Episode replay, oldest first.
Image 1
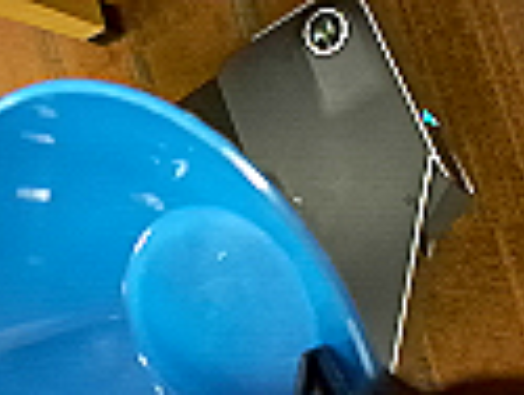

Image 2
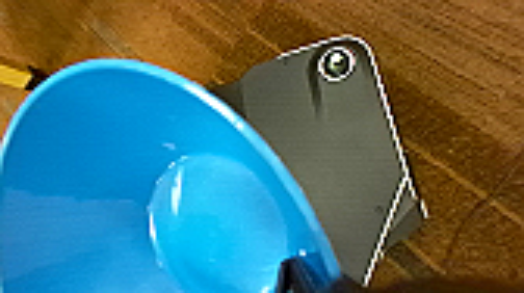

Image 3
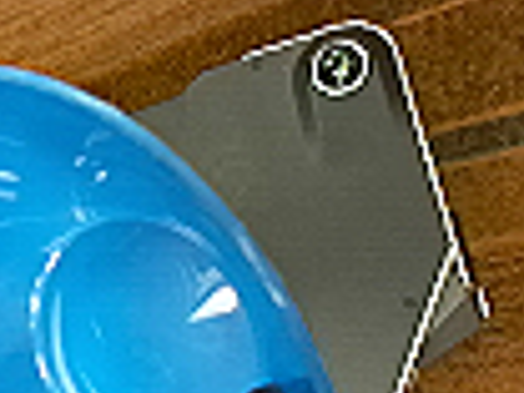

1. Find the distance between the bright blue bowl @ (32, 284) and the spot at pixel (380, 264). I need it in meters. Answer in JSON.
{"estimate_m": 0.320}
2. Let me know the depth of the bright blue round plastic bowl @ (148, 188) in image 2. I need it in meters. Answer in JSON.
{"estimate_m": 0.185}
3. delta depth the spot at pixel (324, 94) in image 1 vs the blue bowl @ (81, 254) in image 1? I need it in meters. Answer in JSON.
{"estimate_m": 0.304}
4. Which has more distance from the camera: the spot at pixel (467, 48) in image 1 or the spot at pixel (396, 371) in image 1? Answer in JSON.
{"estimate": "spot at pixel (467, 48) in image 1"}
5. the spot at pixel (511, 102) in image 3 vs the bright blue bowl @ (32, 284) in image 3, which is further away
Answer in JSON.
{"estimate": "spot at pixel (511, 102) in image 3"}
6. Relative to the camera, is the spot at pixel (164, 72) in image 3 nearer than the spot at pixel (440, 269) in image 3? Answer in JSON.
{"estimate": false}
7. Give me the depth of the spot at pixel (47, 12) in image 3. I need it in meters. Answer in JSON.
{"estimate_m": 0.929}
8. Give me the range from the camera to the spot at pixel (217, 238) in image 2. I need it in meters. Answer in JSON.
{"estimate_m": 0.170}
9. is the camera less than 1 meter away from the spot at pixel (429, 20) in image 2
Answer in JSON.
{"estimate": true}
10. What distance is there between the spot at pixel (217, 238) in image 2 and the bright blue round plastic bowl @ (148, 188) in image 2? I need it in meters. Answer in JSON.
{"estimate_m": 0.057}
